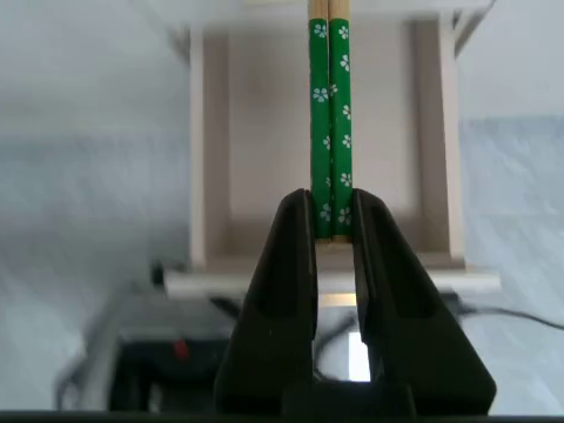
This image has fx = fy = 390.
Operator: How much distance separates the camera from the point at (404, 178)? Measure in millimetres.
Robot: About 638 mm
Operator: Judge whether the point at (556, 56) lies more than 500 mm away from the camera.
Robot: Yes
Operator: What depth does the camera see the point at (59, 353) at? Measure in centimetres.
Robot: About 111.0 cm
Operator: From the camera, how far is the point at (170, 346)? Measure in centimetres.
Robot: About 82.3 cm
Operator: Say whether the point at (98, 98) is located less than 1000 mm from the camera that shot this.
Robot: Yes
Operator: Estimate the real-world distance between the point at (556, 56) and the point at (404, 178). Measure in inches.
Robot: About 12.2 in
